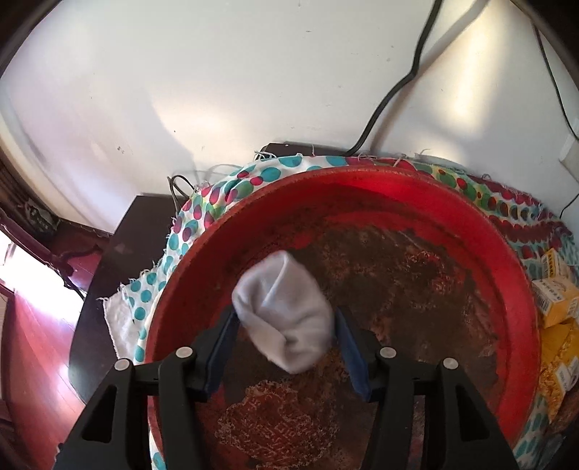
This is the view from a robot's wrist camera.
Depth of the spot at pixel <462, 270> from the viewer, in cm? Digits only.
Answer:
15.9
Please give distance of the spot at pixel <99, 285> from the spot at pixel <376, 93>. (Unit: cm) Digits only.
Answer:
55.6
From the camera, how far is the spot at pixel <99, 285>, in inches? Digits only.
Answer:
13.2
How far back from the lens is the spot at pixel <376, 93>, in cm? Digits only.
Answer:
17.1
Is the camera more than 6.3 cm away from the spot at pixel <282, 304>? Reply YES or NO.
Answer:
YES
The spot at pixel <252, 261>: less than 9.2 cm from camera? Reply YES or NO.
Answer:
NO
